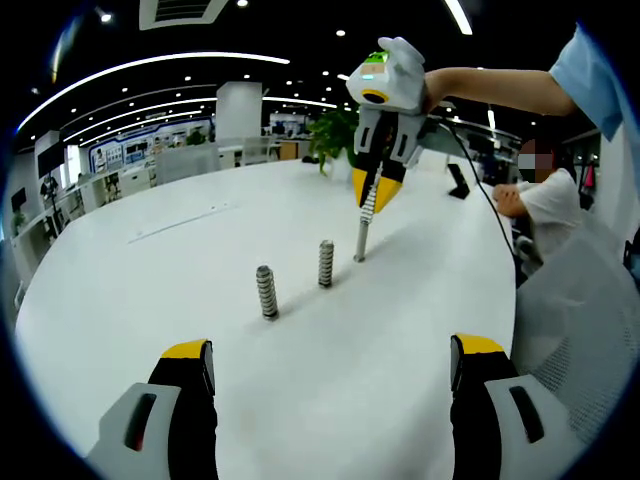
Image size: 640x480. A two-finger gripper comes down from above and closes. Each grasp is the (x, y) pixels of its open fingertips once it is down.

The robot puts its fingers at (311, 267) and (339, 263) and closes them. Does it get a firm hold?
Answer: Yes

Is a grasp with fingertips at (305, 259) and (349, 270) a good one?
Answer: Yes

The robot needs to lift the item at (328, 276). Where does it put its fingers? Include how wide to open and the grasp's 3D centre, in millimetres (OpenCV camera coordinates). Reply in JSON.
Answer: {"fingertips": [[308, 268], [342, 263]], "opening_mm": 42, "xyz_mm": [-4, 25, 240]}

